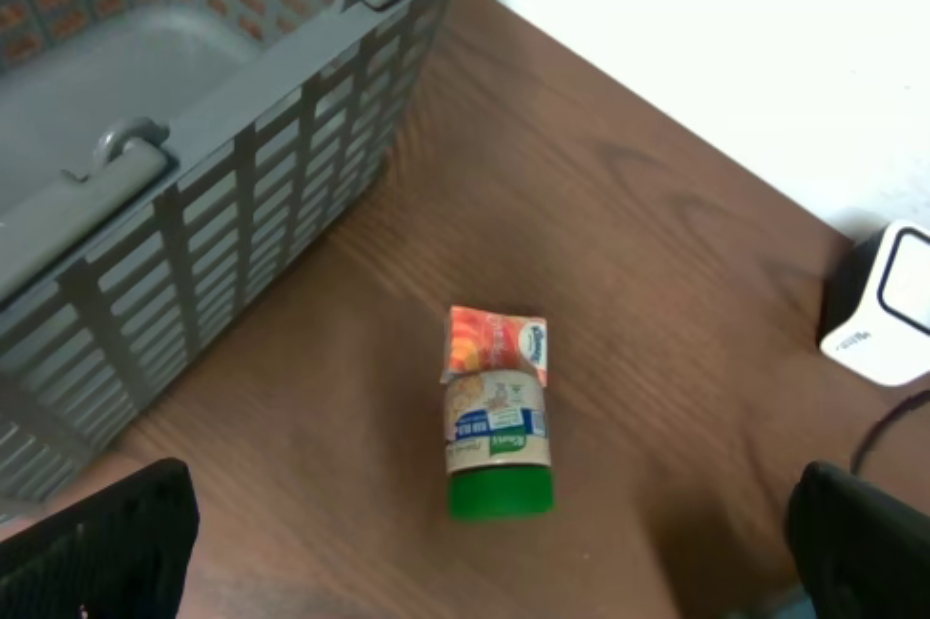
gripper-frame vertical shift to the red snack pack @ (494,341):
down: 16 centimetres
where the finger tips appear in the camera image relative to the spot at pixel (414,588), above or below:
above
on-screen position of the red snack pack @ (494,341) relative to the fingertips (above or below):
above
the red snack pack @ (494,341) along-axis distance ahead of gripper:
30 centimetres
